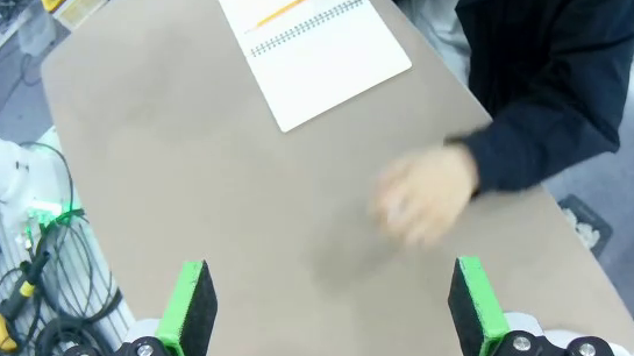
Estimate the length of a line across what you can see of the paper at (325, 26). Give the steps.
Actual span ≈ 20.8 cm
Edges: (249, 64), (370, 4)
Apparent span = √((370 − 249)² + (64 − 4)²) = 135 px
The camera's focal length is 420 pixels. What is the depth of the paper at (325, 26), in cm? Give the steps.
Depth = focal length × actual span ÷ apparent span = 420 × 20.8 ÷ 135 = 64.7 cm
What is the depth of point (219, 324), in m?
0.535
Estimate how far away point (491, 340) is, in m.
0.098
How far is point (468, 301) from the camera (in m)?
0.118
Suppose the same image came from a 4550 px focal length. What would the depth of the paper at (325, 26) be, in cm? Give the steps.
Depth = focal length × actual span ÷ apparent span = 4550 × 20.8 ÷ 135 = 701.0 cm
